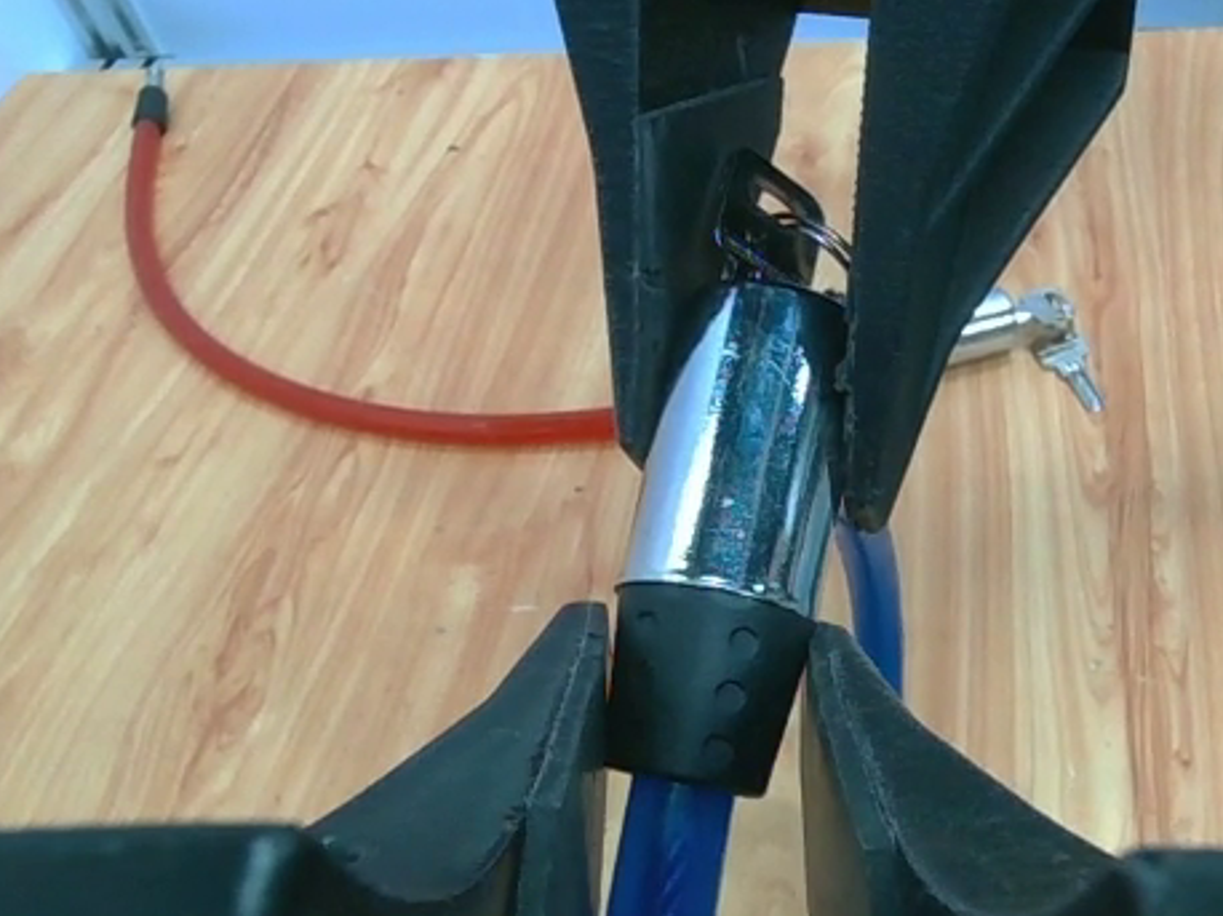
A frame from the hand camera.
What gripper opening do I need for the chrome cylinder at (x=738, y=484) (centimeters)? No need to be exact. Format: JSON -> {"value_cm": 2}
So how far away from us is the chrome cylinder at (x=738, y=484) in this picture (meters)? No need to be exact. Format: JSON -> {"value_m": 0.13}
